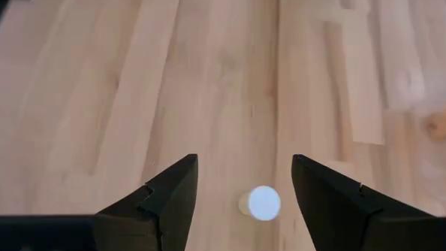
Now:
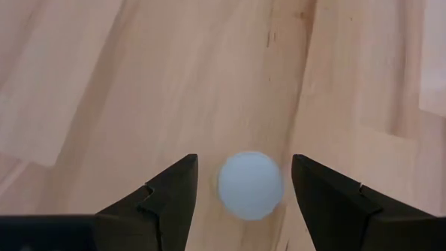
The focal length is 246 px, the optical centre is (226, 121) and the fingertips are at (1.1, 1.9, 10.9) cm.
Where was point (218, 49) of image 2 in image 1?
[221, 123]
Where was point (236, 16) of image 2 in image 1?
[229, 99]
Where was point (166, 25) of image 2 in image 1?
[186, 111]
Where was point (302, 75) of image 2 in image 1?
[276, 133]
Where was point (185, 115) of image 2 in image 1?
[207, 168]
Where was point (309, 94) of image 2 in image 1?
[282, 143]
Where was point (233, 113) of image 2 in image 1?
[236, 163]
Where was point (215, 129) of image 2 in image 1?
[227, 175]
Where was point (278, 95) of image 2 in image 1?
[263, 147]
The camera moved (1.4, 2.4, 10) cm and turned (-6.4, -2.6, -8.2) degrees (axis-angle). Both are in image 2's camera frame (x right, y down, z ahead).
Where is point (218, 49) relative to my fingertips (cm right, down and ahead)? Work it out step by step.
Match in image 1: (221, 123)
Lens distortion: small
Without the rotation = (221, 123) rotated by (6.4, 2.6, 8.2) degrees = (234, 96)
Shift in y = 96 − 49 = 47 px
Pixels from centre = 96 − 121 = -25 px
Depth = (focal length × move down − pixels from centre × move ahead) ÷ shift = (246 × 2.4 − (-25) × 10) ÷ 47 = (590.4 − (-250)) ÷ 47 = 840.4 ÷ 47 = 17.9 cm
Right of the camera = (x − centre x) × depth ÷ focal length = (218 − 226) × 17.9 ÷ 246 = -0.6 cm
Down from the camera = (y − centre y) × depth ÷ focal length = (49 − 121) × 17.9 ÷ 246 = -5.2 cm
Offset = (right, down, depth) − fingertips = (-0.6, -5.2, 17.9) − (1.1, 1.9, 10.9) = (-1.7, -7.1, 7.0) cm
Between the fingers? no
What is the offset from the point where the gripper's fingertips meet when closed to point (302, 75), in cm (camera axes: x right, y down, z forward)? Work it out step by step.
Match in image 1: (276, 133)
Lens distortion: small
Without the rotation = (276, 133) rotated by (6.4, 2.6, 8.2) degrees = (287, 113)
Shift in y = 113 − 75 = 38 px
Pixels from centre = 113 − 121 = -8 px
Depth = (focal length × move down − pixels from centre × move ahead) ÷ shift = (246 × 2.4 − (-8) × 10) ÷ 38 = (590.4 − (-80)) ÷ 38 = 670.4 ÷ 38 = 17.6 cm
Right of the camera = (x − centre x) × depth ÷ focal length = (302 − 226) × 17.6 ÷ 246 = 5.4 cm
Down from the camera = (y − centre y) × depth ÷ focal length = (75 − 121) × 17.6 ÷ 246 = -3.3 cm
Offset = (right, down, depth) − fingertips = (5.4, -3.3, 17.6) − (1.1, 1.9, 10.9) = (4.3, -5.2, 6.7) cm
Between the fingers? no
